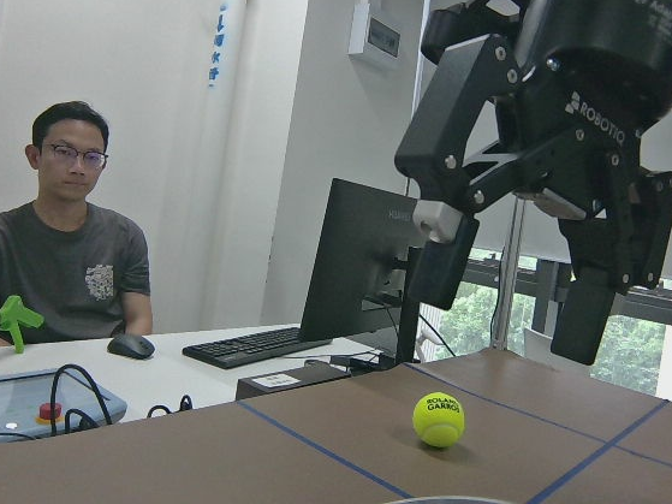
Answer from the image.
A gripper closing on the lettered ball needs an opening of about 67 mm.
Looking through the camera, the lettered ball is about 717 mm away.
